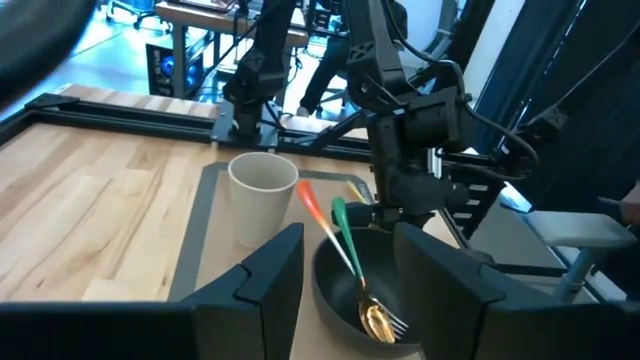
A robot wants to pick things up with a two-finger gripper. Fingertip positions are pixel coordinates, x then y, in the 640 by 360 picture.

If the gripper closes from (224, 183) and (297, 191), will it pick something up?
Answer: Yes

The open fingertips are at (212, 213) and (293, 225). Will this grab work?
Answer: No

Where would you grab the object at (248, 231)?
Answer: [[224, 184], [297, 192]]

